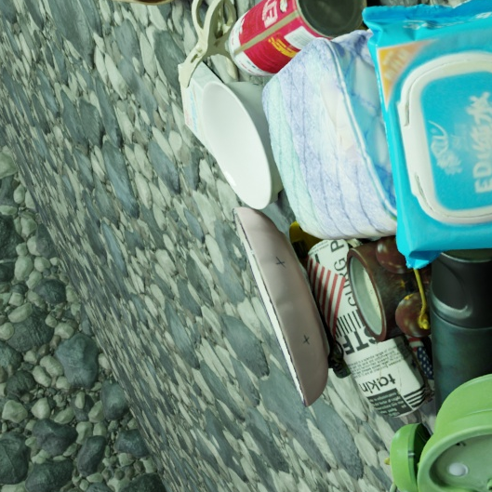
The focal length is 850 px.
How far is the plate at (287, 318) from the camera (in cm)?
78.1
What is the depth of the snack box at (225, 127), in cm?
87.6
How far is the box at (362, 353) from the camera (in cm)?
73.3
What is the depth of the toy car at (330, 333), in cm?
83.2
